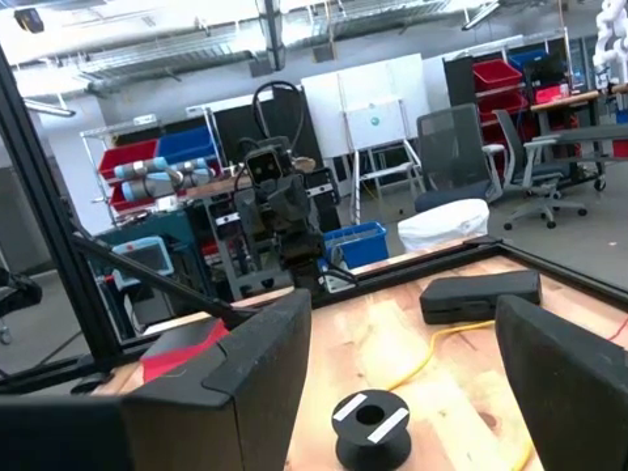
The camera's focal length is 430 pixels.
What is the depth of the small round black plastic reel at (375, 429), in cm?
36.2
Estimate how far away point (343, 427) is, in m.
0.357
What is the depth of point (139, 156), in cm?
333.7
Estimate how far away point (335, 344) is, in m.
0.604
